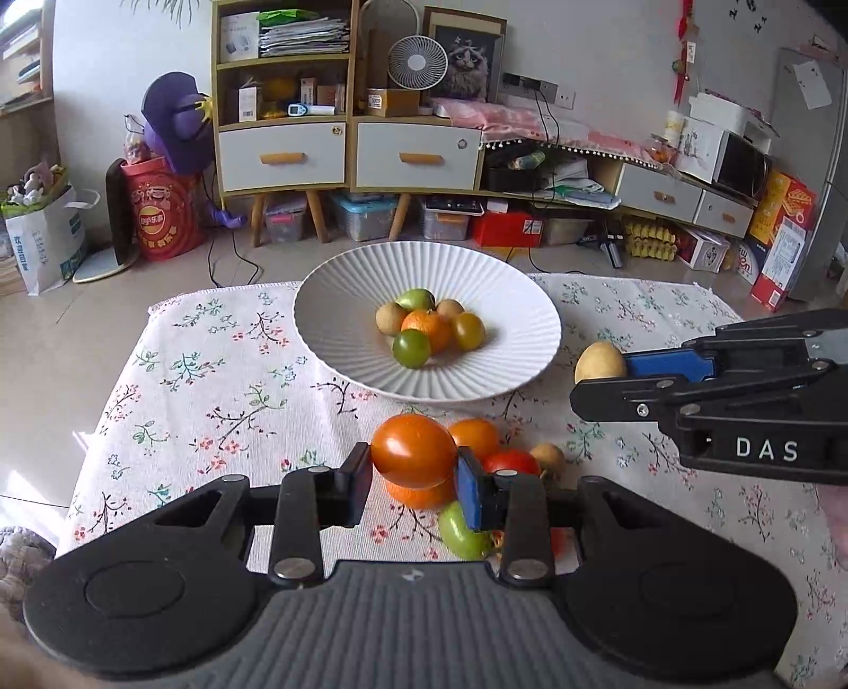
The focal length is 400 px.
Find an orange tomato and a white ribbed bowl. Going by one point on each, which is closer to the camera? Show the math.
Orange tomato: at (413, 450), depth: about 14.3 cm
White ribbed bowl: at (339, 297), depth: about 32.2 cm
Depths: 14.3 < 32.2
Closer: orange tomato
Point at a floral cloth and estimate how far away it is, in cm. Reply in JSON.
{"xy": [219, 391], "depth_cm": 27.0}
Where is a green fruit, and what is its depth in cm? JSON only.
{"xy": [466, 544], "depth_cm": 18.4}
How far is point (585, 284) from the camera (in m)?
0.43
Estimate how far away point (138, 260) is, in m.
1.06
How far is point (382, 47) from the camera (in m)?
0.88
